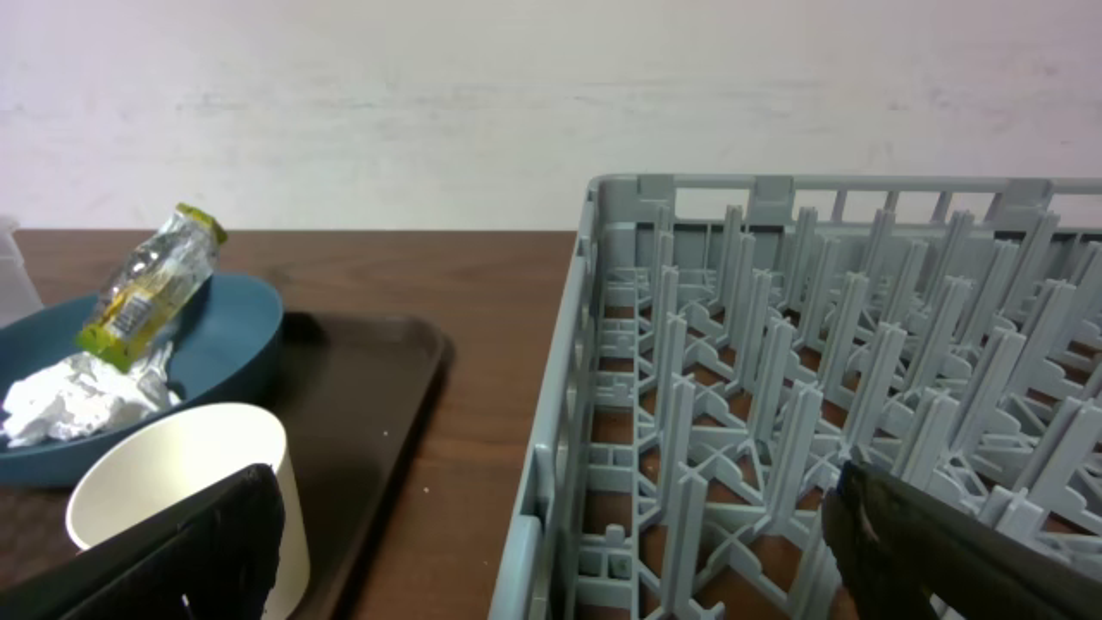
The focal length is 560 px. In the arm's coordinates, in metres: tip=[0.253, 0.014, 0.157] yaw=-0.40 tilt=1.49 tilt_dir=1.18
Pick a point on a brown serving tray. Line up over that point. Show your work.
Brown serving tray: at (357, 384)
Going straight down, the gripper lands: below the image
Gap right in the image ~ -0.144 m
Gap up in the image ~ 0.248 m
Image right, in the arm's axes = (cos(yaw), sin(yaw)) = (cos(-0.40), sin(-0.40)) = (0.921, -0.389)
Image up, in the arm's axes = (-sin(yaw), cos(yaw)) = (0.389, 0.921)
Move = gap right * image right + gap up * image up = -0.144 * (0.921, -0.389) + 0.248 * (0.389, 0.921) = (-0.036, 0.284) m
New position = tip + move = (0.253, 0.014) + (-0.036, 0.284) = (0.217, 0.298) m
Distance to move = sqrt((-0.036)**2 + 0.284**2) = 0.286 m
Lined up before the move (within 0.02 m)? 0.286 >= 0.02, so no
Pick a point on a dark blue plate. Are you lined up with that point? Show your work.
Dark blue plate: at (40, 467)
Going straight down, the gripper lands: below the image
Gap right in the image ~ -0.263 m
Gap up in the image ~ 0.136 m
Image right, in the arm's axes = (cos(yaw), sin(yaw)) = (cos(-0.40), sin(-0.40)) = (0.921, -0.389)
Image up, in the arm's axes = (-sin(yaw), cos(yaw)) = (0.389, 0.921)
Move = gap right * image right + gap up * image up = -0.263 * (0.921, -0.389) + 0.136 * (0.389, 0.921) = (-0.189, 0.228) m
New position = tip + move = (0.253, 0.014) + (-0.189, 0.228) = (0.064, 0.242) m
Distance to move = sqrt((-0.189)**2 + 0.228**2) = 0.296 m
Lined up (within 0.02 m)? 0.296 >= 0.02, so no
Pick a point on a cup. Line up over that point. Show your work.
Cup: at (216, 438)
Going straight down, the gripper lands: below the image
Gap right in the image ~ -0.150 m
Gap up in the image ~ 0.116 m
Image right, in the arm's axes = (cos(yaw), sin(yaw)) = (cos(-0.40), sin(-0.40)) = (0.921, -0.389)
Image up, in the arm's axes = (-sin(yaw), cos(yaw)) = (0.389, 0.921)
Move = gap right * image right + gap up * image up = -0.150 * (0.921, -0.389) + 0.116 * (0.389, 0.921) = (-0.093, 0.165) m
New position = tip + move = (0.253, 0.014) + (-0.093, 0.165) = (0.160, 0.179) m
Distance to move = sqrt((-0.093)**2 + 0.165**2) = 0.189 m
Lined up before the move (within 0.02 m)? 0.189 >= 0.02, so no
